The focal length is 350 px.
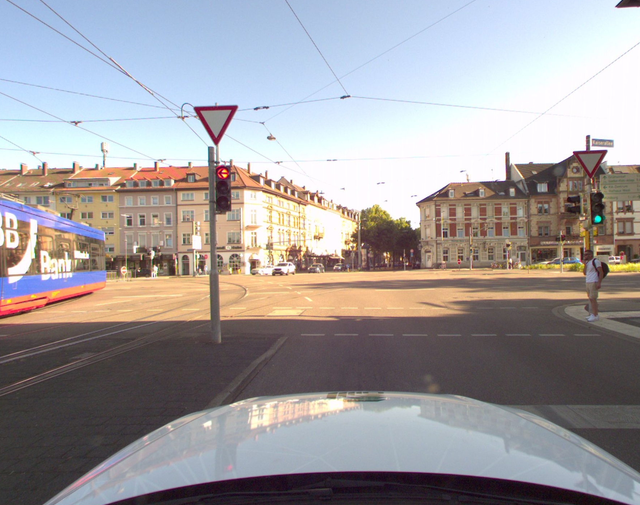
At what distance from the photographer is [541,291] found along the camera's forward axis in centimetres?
1428

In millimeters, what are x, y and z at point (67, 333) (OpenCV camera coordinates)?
(-5291, 1695, 7913)

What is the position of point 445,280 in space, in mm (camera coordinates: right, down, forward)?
(8386, 1812, 22454)

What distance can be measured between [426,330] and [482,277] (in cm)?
1893

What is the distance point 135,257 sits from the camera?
59.7 metres

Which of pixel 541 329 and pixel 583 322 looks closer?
pixel 541 329

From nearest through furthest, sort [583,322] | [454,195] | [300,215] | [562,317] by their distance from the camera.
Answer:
[583,322] < [562,317] < [454,195] < [300,215]

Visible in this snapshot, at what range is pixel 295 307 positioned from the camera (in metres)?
10.8

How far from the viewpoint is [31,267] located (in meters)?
11.2

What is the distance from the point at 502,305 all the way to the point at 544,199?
179 feet

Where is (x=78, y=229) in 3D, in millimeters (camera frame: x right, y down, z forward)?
(-10018, -954, 15708)

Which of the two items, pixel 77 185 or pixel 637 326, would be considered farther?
pixel 77 185

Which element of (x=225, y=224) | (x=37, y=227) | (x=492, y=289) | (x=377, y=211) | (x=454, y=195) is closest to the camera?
(x=37, y=227)

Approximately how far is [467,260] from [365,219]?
18607 millimetres

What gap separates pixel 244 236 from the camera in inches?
2341

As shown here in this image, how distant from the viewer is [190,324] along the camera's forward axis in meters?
8.35

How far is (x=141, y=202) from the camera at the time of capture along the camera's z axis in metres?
61.8

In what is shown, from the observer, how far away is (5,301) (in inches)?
382

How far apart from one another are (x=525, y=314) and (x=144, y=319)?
33.1 ft

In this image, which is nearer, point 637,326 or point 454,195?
point 637,326

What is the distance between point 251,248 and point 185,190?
48.3 ft

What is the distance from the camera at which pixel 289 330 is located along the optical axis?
7416 millimetres

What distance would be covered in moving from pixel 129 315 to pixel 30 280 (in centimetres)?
313
